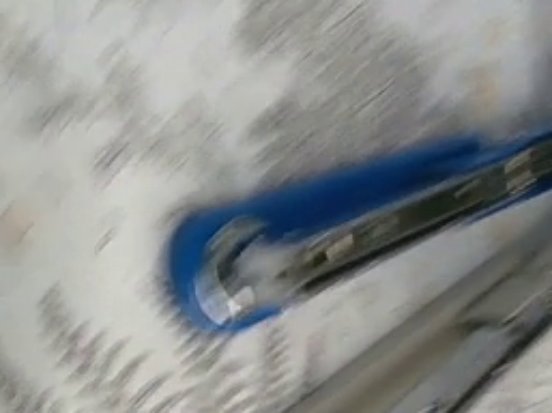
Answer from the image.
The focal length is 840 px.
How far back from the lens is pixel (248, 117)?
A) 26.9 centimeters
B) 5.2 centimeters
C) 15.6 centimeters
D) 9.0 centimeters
A
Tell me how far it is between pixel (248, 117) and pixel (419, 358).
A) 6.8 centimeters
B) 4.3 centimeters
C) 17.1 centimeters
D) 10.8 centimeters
D
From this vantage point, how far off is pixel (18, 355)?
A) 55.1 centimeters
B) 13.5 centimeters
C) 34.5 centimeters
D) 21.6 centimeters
D
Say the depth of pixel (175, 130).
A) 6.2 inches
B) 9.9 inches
B
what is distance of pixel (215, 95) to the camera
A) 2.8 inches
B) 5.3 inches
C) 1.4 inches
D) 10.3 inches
D
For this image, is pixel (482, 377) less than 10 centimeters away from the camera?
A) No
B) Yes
A
